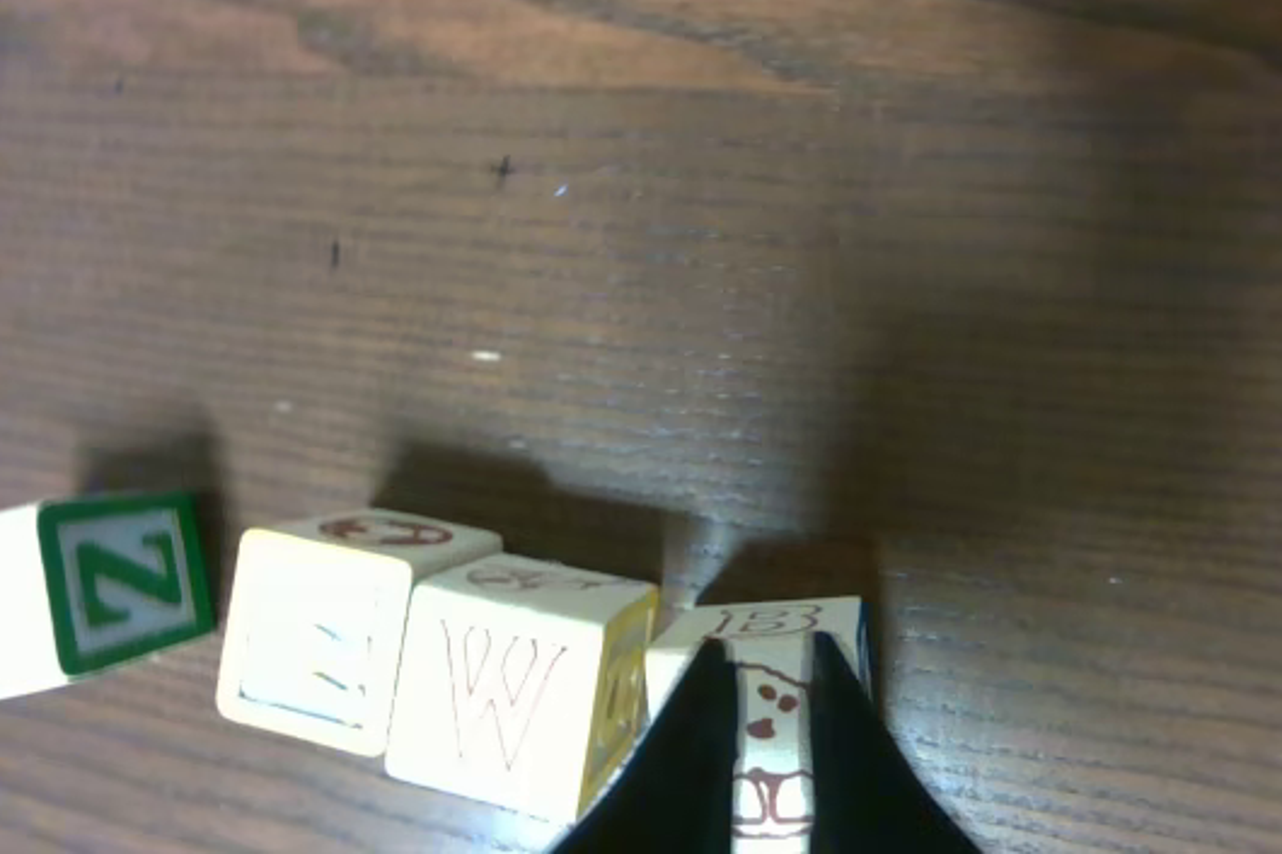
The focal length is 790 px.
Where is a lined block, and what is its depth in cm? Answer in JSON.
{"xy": [97, 598], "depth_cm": 13.3}
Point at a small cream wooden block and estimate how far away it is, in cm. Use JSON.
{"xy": [528, 627], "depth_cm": 11.3}
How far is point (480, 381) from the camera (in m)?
0.147
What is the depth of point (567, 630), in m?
0.112
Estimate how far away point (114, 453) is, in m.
0.159
